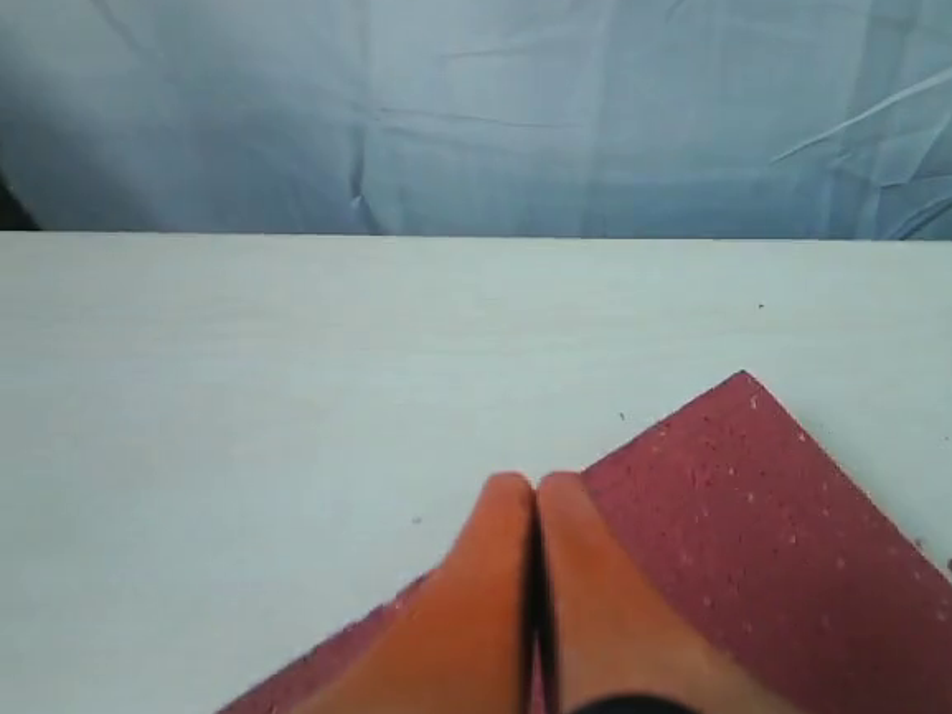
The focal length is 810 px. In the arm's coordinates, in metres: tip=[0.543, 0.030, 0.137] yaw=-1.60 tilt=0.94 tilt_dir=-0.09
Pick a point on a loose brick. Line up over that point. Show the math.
Loose brick: pixel (791, 556)
Going straight down, the gripper lands at: (482, 704)
Error right in the image ≈ 0.083 m
Error up in the image ≈ 0.032 m
Image right, in the arm's axes = (cos(yaw), sin(yaw)) = (cos(-1.60), sin(-1.60)) = (-0.029, -1.000)
Image up, in the arm's axes = (-sin(yaw), cos(yaw)) = (1.000, -0.029)
Move = error right × image right + error up × image up = 0.083 × (-0.029, -1.000) + 0.032 × (1.000, -0.029) = (0.030, -0.084) m
Goal = tip + move = (0.543, 0.030) + (0.030, -0.084) = (0.573, -0.054) m
Length of the move = √(0.030² + (-0.084)²) = 0.089 m
Lined up already (within 0.02 m)? 0.089 ≥ 0.02, so no
